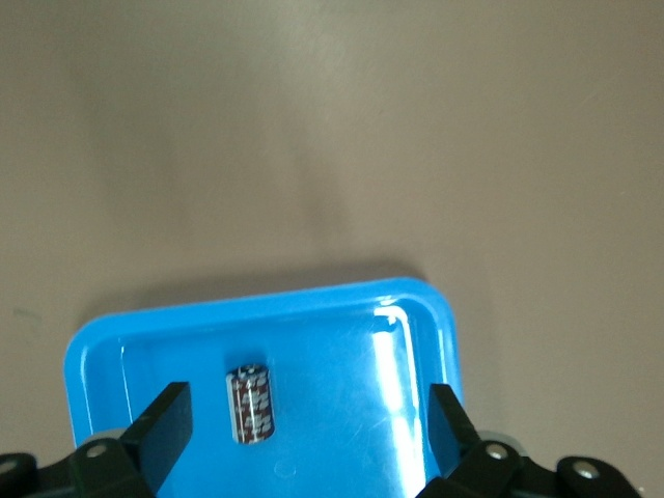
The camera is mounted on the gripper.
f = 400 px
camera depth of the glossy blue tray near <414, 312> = 292 mm.
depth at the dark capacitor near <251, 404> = 271 mm.
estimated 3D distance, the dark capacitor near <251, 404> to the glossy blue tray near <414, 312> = 130 mm.
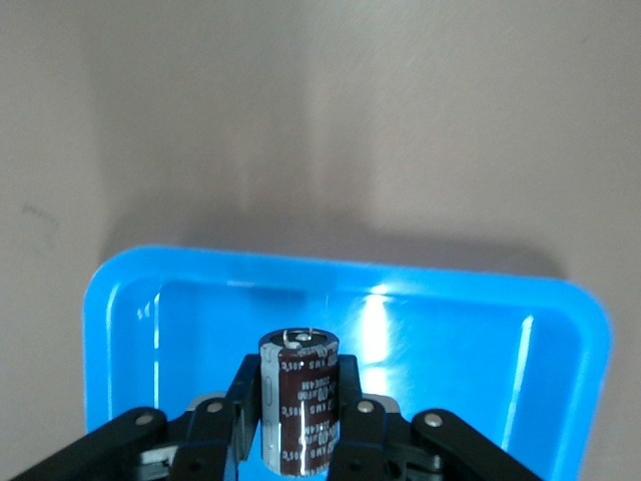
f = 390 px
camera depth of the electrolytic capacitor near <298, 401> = 133 mm.
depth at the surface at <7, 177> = 203 mm.
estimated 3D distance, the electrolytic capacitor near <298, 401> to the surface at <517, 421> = 171 mm.
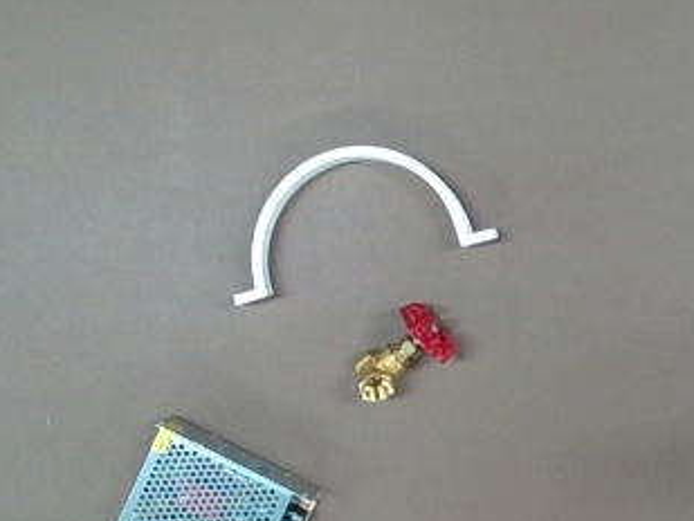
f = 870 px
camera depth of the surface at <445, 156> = 657 mm.
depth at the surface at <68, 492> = 707 mm.
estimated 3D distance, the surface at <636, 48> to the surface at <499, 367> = 257 mm.
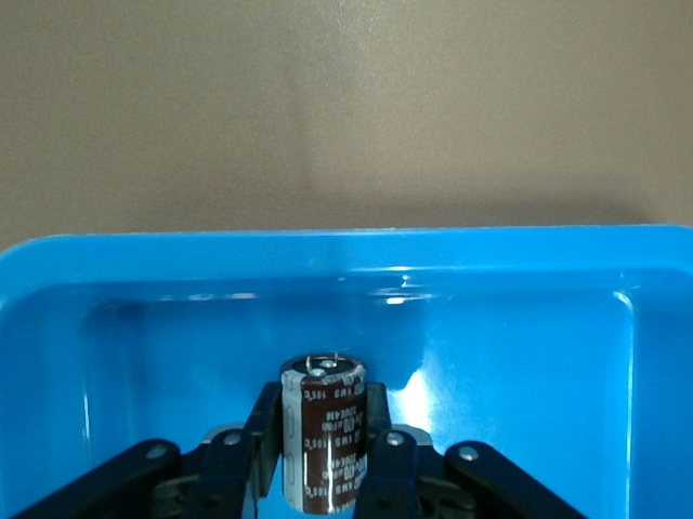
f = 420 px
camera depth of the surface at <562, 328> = 168 mm.
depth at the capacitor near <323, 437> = 134 mm.
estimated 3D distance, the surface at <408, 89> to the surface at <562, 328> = 112 mm.
